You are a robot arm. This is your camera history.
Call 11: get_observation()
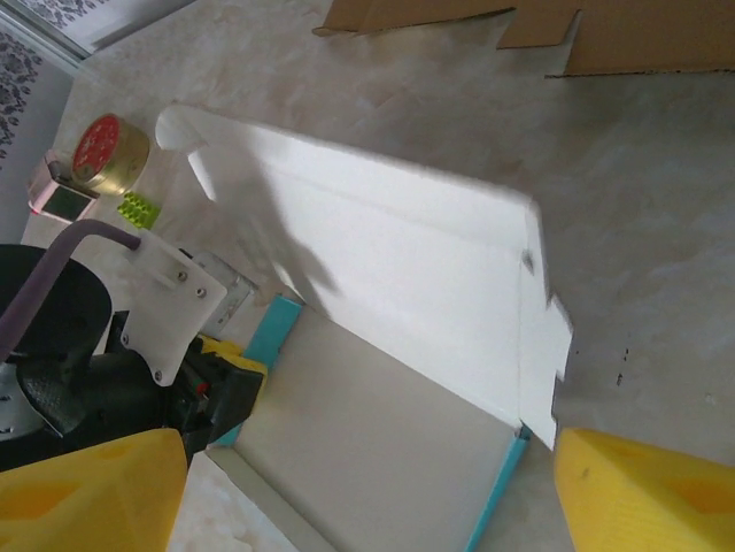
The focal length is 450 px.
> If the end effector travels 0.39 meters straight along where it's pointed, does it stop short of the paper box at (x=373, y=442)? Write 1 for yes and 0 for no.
0
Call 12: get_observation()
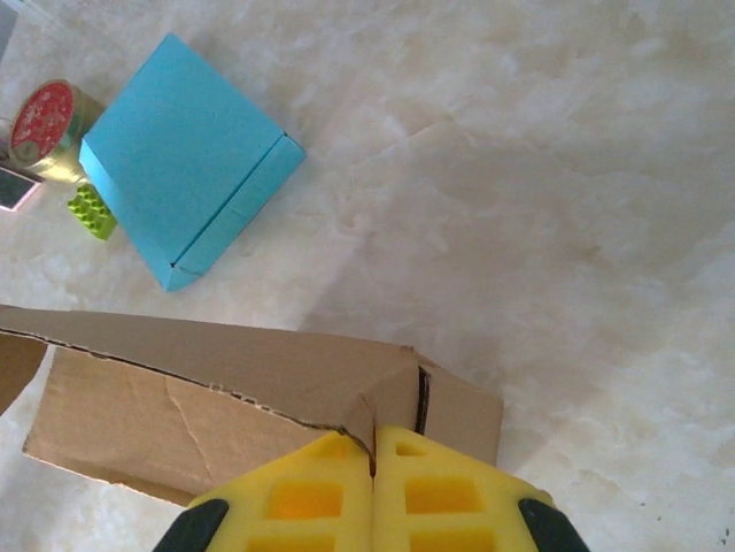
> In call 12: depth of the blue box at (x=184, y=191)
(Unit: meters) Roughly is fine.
0.35 meters
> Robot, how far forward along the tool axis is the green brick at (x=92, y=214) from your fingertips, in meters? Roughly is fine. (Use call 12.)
0.34 meters
